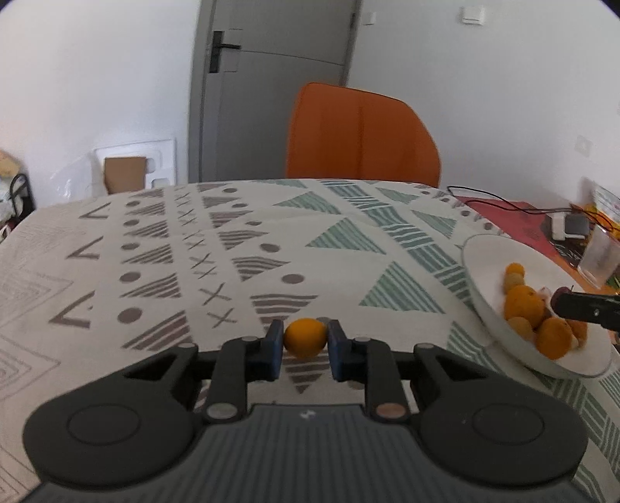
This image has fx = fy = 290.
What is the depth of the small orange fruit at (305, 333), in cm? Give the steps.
Physical span ≈ 2.0 cm
Edge pixels: (305, 318), (305, 359)
Span in pixels = 359 − 318 = 41 px
Distance from the camera = focal length × physical span / span in pixels = 290 × 2.0 / 41 = 14.1 cm
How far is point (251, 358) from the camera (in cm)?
9.6
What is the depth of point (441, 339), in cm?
19.7
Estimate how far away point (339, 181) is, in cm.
43.6
